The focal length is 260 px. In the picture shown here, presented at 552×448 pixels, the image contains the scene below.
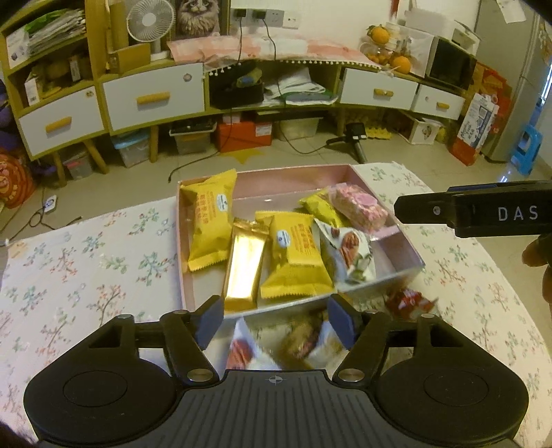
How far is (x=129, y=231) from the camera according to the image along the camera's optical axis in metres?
0.31

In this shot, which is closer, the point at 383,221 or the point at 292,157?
the point at 383,221

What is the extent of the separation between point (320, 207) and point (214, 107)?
2.469ft

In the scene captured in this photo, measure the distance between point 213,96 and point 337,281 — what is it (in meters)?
0.85

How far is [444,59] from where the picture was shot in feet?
2.85

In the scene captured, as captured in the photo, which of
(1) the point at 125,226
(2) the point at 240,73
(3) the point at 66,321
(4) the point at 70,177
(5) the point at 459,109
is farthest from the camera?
(5) the point at 459,109

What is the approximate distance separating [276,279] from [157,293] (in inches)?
5.25

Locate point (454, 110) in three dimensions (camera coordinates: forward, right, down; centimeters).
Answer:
(113.9, 107.4, -77.7)

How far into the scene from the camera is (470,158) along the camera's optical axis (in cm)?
119.6

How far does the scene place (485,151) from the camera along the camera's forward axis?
1.35 meters

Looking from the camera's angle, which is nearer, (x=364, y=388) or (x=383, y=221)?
(x=364, y=388)

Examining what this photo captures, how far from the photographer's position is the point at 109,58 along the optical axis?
582mm

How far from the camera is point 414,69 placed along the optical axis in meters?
0.98

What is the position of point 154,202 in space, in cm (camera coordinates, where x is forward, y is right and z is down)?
(34.6, -18.0, -5.2)

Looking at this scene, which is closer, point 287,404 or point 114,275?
point 287,404

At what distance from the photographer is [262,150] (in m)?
1.05

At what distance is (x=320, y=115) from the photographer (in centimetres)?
105.4

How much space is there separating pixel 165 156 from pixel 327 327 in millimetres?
1020

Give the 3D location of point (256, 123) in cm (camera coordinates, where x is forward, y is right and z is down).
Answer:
(97.1, -8.5, -46.6)

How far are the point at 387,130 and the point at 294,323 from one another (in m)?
1.38

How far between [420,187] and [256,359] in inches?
17.01

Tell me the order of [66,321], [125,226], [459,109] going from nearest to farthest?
[66,321] → [125,226] → [459,109]

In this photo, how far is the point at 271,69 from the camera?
0.89m
